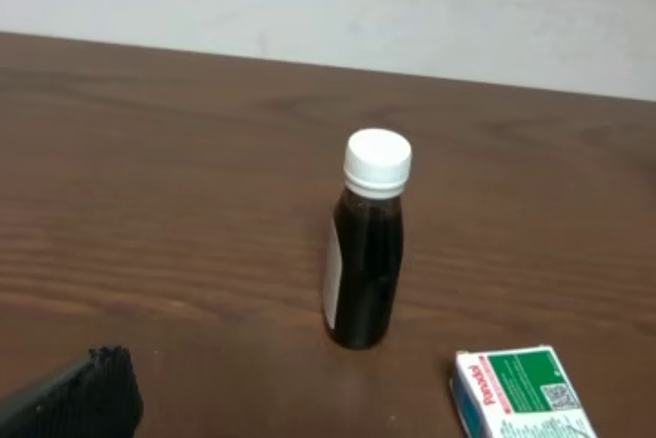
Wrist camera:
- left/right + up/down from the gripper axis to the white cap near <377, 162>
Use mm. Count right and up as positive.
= [-11, -42]
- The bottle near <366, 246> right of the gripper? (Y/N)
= N.
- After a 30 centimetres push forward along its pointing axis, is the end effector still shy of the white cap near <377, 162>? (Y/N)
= N.
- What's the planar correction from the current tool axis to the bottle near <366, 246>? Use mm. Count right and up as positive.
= [-16, -85]
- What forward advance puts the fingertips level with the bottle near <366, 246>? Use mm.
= 161
